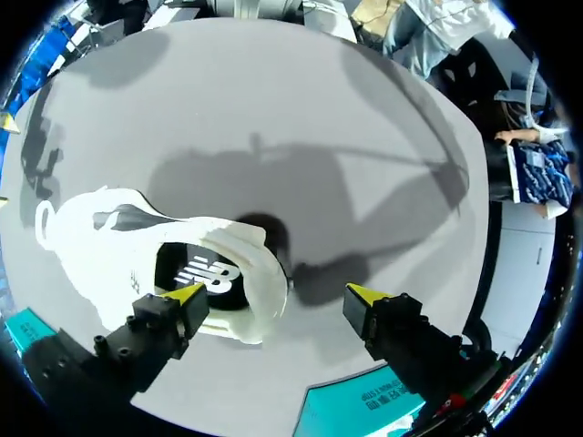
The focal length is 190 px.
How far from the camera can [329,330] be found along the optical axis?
23.6cm

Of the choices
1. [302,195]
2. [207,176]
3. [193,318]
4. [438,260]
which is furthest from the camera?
[438,260]

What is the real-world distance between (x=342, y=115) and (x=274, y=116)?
92 millimetres

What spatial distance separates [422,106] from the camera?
0.263m

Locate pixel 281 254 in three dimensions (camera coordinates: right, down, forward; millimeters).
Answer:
(-5, 41, 216)

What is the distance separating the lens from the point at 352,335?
0.805ft

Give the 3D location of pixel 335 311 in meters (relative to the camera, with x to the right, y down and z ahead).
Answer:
(0.069, 0.129, 0.236)

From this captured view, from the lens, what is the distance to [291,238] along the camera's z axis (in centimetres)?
21.8

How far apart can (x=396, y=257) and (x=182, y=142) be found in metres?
0.328

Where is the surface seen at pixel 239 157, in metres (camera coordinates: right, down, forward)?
(-0.050, -0.067, 0.200)

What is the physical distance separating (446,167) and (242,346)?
1.574ft

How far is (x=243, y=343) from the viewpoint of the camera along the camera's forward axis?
0.692 ft

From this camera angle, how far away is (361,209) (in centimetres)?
23.5

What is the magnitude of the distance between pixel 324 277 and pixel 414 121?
1.015 ft

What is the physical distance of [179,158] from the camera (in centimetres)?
18.5

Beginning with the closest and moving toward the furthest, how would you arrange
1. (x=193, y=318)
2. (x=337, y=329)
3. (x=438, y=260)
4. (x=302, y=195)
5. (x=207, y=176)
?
(x=193, y=318), (x=207, y=176), (x=302, y=195), (x=337, y=329), (x=438, y=260)

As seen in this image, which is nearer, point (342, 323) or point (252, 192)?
point (252, 192)

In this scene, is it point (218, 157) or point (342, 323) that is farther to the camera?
point (342, 323)

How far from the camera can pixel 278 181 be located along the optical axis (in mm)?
211

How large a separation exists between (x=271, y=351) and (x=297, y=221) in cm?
18.3

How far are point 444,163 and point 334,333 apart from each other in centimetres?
37.6

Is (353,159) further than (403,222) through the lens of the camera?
No

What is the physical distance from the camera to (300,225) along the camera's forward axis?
219mm
